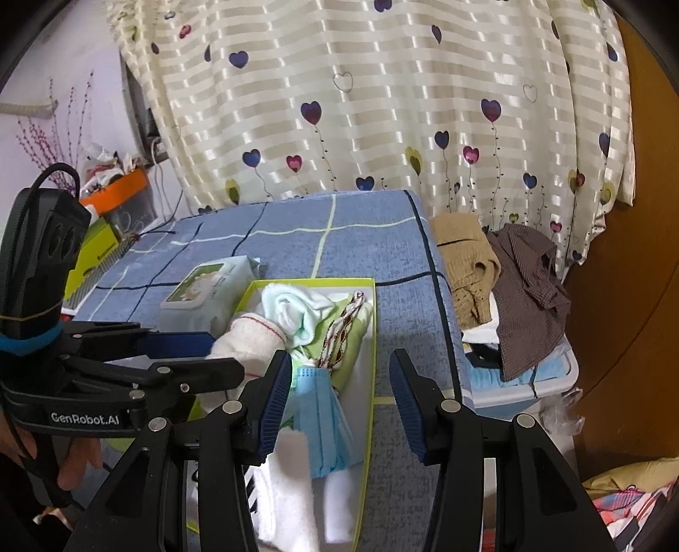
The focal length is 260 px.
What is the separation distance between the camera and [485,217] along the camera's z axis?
0.673m

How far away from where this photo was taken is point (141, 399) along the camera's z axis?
0.073 m

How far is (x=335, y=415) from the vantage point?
177mm

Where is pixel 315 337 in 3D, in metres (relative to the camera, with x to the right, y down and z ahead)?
(-0.021, 0.045, 0.235)

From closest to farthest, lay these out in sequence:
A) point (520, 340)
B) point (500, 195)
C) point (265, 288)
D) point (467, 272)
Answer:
1. point (265, 288)
2. point (467, 272)
3. point (520, 340)
4. point (500, 195)

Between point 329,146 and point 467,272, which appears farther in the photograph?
point 329,146

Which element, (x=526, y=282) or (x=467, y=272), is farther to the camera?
(x=526, y=282)

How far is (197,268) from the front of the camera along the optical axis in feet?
1.015

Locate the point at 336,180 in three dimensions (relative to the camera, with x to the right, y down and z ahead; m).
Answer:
(-0.004, -0.291, 0.663)

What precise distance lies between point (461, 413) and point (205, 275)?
298 millimetres

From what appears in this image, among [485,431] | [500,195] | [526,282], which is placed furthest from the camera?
[500,195]

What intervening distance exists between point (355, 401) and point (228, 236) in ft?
1.433

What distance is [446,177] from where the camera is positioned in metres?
0.578

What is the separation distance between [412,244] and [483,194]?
0.439m

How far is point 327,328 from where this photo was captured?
0.806ft

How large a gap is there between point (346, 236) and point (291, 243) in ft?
0.310

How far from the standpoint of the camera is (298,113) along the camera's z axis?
548mm

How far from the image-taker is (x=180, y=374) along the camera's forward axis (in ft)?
0.356

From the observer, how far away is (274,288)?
239 mm

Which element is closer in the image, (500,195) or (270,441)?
(270,441)

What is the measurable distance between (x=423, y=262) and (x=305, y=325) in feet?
0.624

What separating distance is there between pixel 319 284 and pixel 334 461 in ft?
0.649

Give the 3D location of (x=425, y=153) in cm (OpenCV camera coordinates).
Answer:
(20.9, -32.3, 54.0)
